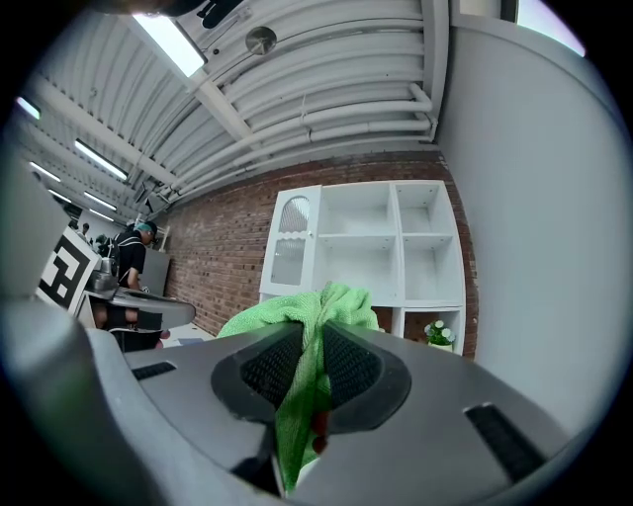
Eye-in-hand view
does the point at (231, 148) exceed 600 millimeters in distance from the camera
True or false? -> true
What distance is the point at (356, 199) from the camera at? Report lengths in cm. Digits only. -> 90.2
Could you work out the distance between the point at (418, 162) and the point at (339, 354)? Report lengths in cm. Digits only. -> 151.1
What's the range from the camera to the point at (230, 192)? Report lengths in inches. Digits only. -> 65.4
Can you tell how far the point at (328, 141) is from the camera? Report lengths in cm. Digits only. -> 115.6
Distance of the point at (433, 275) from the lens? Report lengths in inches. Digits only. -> 29.2
